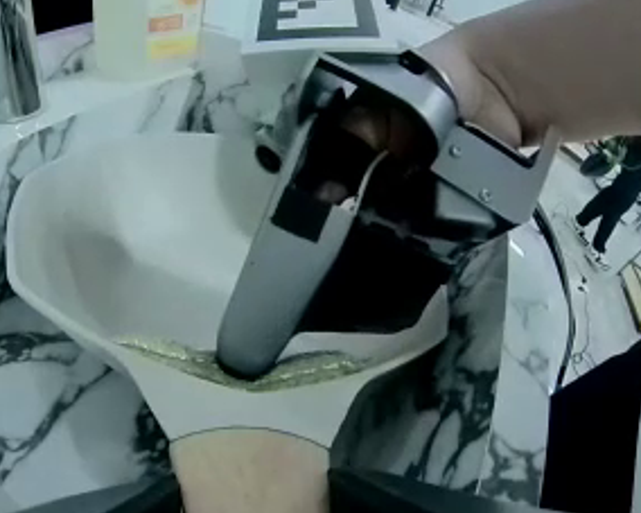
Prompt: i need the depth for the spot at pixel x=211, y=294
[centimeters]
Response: 29.3 cm.

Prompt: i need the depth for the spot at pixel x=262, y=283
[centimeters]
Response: 12.7 cm.

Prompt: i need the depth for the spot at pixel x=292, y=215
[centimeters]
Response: 12.9 cm.

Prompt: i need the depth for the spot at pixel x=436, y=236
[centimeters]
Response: 16.1 cm.

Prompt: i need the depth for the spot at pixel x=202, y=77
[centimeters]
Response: 35.6 cm.

